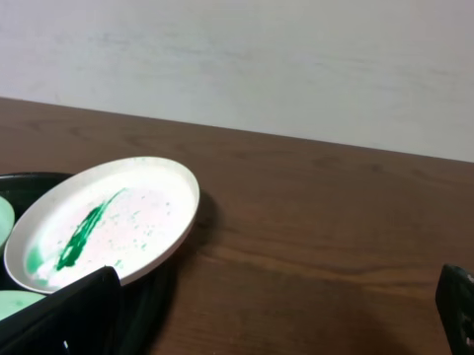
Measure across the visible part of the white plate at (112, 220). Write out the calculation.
Actual size ≈ 17.3 cm
Edge pixels: (11, 234), (194, 213)
Size in pixels = √((194 - 11)² + (234 - 213)²) = 184 px
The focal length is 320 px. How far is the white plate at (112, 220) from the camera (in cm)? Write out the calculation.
Distance from the camera = focal length × actual size / size in pixels = 320 × 17.3 / 184 = 30.1 cm
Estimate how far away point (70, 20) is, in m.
0.565
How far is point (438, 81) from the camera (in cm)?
52.5
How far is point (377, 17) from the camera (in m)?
0.494
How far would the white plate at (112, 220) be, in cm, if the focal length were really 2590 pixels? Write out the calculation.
Distance from the camera = focal length × actual size / size in pixels = 2590 × 17.3 / 184 = 243.5 cm
